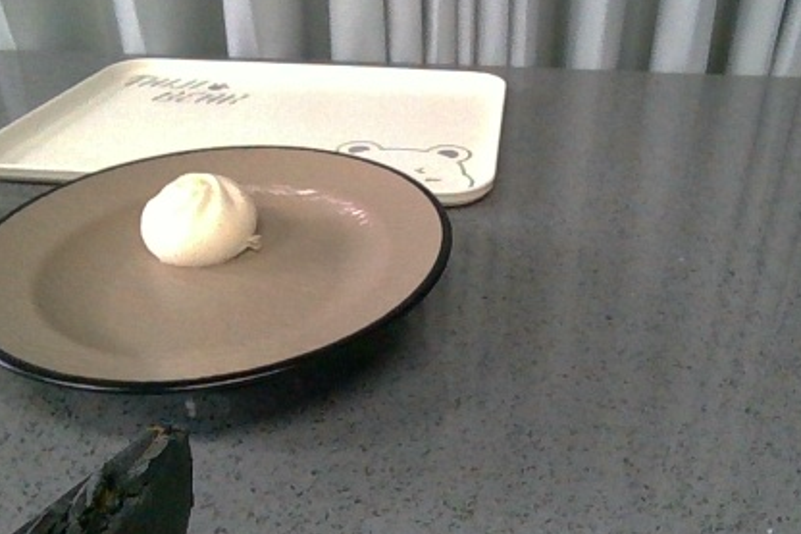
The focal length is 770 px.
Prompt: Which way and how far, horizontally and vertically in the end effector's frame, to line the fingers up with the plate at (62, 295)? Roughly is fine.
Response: Left 0.18 m; down 0.12 m.

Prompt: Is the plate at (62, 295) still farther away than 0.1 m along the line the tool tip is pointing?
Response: Yes.

